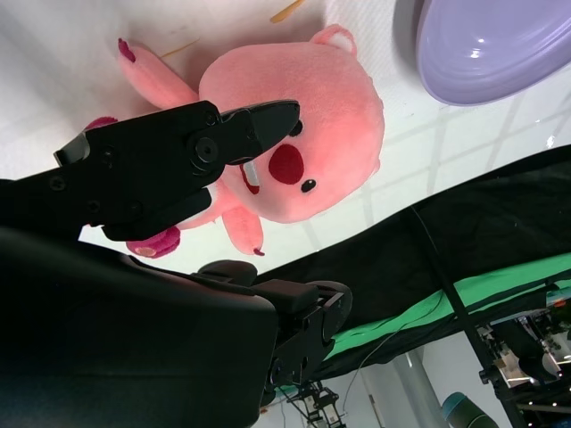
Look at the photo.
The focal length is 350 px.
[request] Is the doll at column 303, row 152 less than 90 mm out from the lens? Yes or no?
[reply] No.
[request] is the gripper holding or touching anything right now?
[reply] its jaws are right over the plush toy, but it's not clear from this view whether they're touching it.
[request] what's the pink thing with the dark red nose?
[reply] it's a pink plush toy.
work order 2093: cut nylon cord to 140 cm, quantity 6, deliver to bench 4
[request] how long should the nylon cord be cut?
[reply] 140 cm
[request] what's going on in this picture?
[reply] a black gripper is over a pink stuffed toy lying on a white surface, with a light purple dish nearby and a black and green backdrop and some equipment off to the side.
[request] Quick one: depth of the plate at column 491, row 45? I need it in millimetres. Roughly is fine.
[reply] 290 mm.
